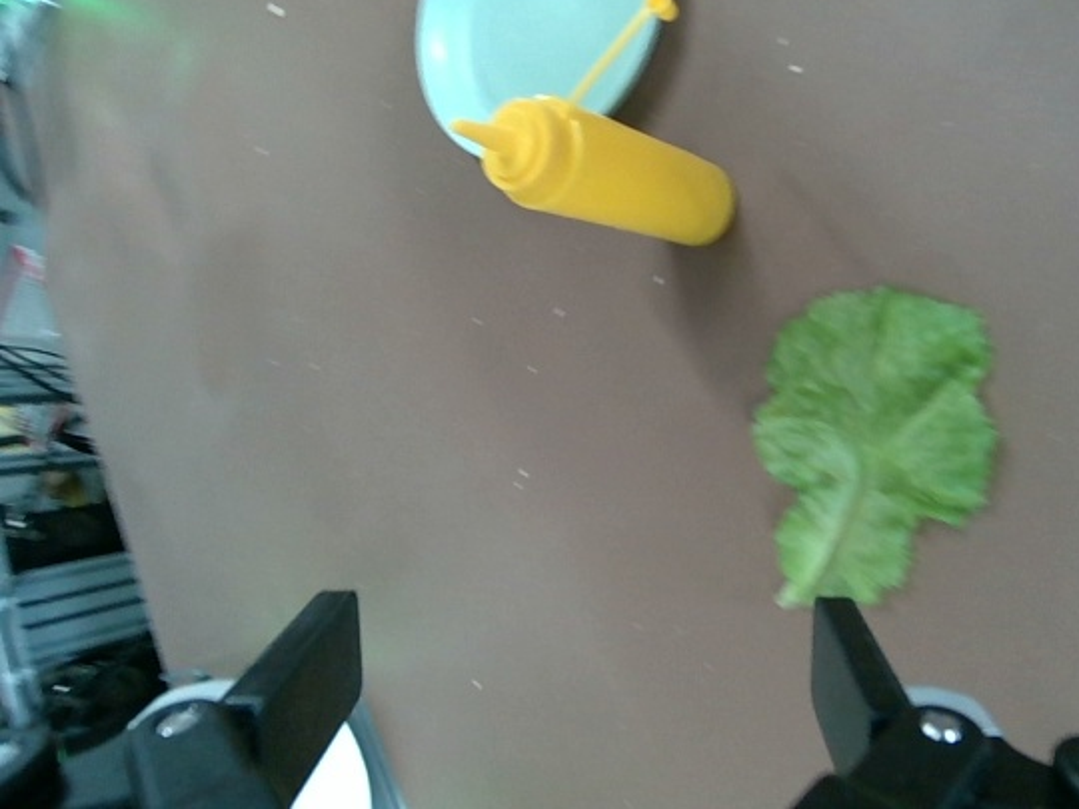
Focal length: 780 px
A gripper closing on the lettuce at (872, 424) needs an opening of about 108 millimetres.
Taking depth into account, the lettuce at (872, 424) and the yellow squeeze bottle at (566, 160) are 190 millimetres apart.
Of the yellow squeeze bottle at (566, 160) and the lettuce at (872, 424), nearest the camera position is the yellow squeeze bottle.
